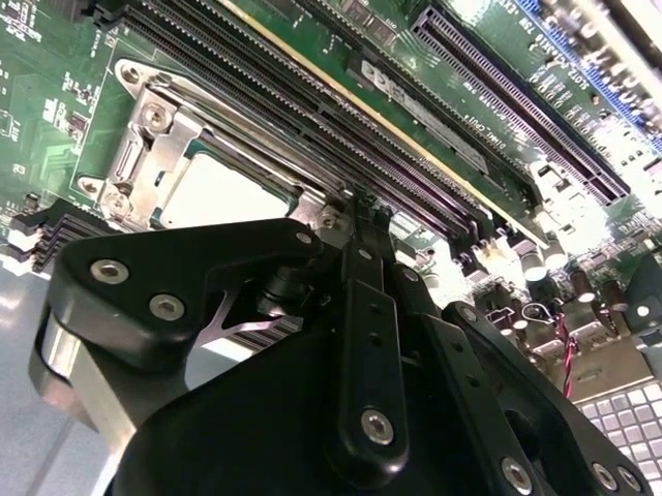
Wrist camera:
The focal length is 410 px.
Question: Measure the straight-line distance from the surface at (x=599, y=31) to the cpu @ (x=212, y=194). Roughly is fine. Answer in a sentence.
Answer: The direct distance between the surface at (x=599, y=31) and the cpu @ (x=212, y=194) works out to 0.13 metres.

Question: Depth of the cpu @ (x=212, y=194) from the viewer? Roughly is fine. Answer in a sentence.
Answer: The cpu @ (x=212, y=194) appears at a camera distance of 0.15 metres.

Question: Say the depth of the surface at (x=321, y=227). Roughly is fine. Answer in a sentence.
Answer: The camera sees the surface at (x=321, y=227) at a depth of 0.15 metres.

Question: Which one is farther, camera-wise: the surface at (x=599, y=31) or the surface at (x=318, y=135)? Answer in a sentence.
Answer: For the surface at (x=599, y=31) versus the surface at (x=318, y=135), the deeper object is the surface at (x=318, y=135).

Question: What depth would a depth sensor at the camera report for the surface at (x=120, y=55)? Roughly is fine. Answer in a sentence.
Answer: The surface at (x=120, y=55) has a depth from the camera of 0.12 metres.

